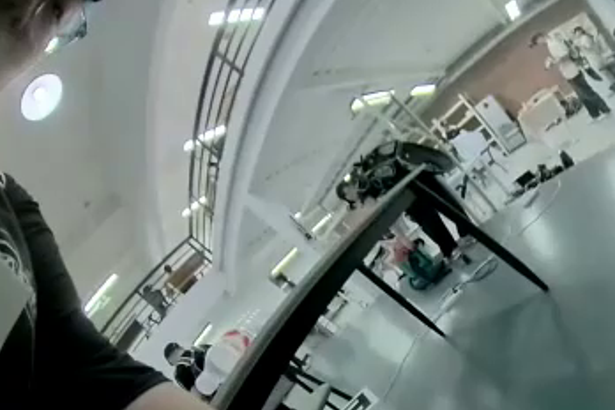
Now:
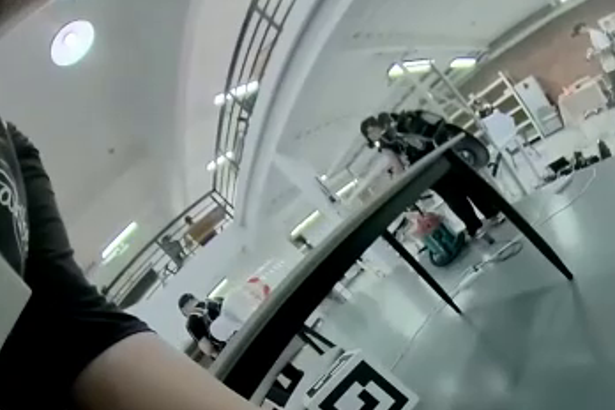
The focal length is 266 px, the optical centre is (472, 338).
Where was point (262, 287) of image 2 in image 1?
[241, 338]
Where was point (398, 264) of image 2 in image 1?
[378, 294]
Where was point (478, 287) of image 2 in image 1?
[459, 307]
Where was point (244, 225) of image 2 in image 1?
[223, 269]
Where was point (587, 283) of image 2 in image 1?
[563, 292]
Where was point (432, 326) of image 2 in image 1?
[418, 350]
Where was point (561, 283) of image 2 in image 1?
[537, 296]
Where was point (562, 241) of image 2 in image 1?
[536, 253]
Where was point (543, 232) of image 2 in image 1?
[515, 247]
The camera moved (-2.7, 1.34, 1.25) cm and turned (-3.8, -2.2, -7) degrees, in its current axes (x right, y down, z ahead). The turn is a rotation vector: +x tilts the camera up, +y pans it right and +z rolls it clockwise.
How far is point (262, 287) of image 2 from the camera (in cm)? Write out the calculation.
Same point in image 1: (241, 338)
Lens distortion: too large to triangulate
Depth ~ 38.3 cm
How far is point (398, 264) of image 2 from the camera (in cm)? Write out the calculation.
Same point in image 1: (378, 294)
Lens distortion: small
Corrected for the turn = (378, 294) rotated by (3.8, 2.2, 7) degrees = (395, 266)
Parallax in x = 395 - 398 = -3 px, too small to triangulate
Depth ~ 370.0 cm
